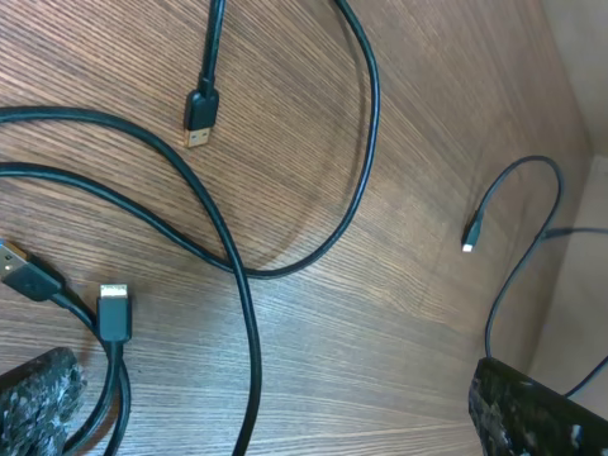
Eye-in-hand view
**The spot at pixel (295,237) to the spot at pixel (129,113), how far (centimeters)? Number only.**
13.2

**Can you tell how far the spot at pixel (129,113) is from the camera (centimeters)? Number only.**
18.5

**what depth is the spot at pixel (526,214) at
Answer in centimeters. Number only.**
58.5

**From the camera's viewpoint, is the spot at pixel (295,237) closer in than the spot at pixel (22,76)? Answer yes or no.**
no

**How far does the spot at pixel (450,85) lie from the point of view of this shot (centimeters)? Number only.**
38.1

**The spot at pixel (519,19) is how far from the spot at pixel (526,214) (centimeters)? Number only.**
25.5

